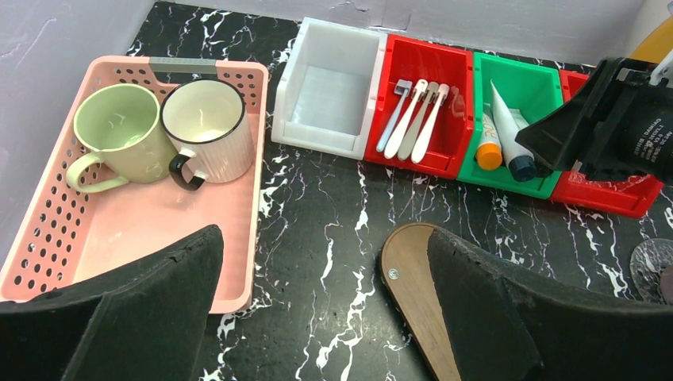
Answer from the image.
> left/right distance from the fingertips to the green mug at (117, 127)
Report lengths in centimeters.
My estimate is 25 cm left.
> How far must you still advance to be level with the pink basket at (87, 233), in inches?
Roughly 5 in.
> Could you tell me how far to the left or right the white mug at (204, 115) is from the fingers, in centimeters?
14 cm left.
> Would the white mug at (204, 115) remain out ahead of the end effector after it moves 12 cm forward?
yes
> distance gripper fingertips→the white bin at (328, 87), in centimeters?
About 41 cm from the white bin at (328, 87).
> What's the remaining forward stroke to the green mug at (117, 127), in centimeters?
23 cm in the pointing direction.
